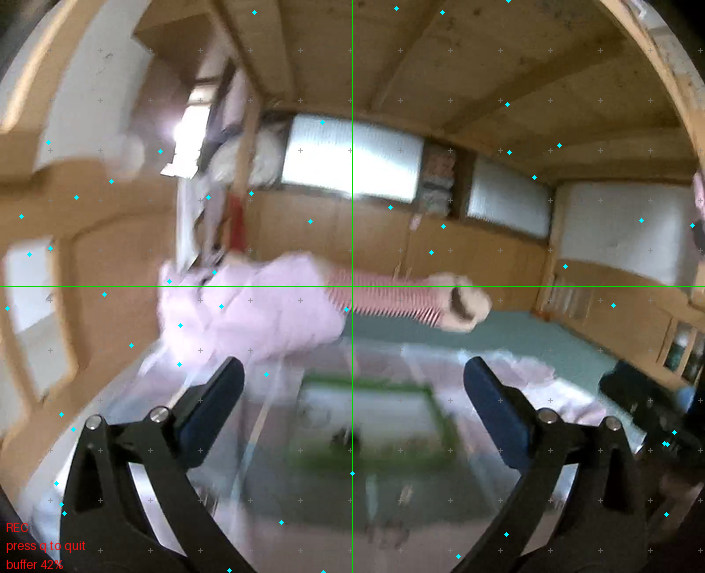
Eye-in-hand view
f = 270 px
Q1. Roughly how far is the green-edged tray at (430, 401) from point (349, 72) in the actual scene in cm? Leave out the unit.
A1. 108.7

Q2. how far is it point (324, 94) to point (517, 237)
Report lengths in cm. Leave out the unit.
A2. 137.7

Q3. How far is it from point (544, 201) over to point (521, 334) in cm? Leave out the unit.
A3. 98.5

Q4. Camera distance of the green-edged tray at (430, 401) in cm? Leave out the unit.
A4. 50.6

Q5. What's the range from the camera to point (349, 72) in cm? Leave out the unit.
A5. 80.1

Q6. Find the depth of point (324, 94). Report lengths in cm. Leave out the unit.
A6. 102.4

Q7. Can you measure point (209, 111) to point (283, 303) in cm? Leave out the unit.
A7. 117.0

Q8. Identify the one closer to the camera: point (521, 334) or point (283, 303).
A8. point (283, 303)

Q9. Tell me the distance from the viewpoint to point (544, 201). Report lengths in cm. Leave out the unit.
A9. 144.5

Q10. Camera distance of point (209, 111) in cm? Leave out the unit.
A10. 109.1

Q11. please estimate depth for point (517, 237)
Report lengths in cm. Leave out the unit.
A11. 146.8

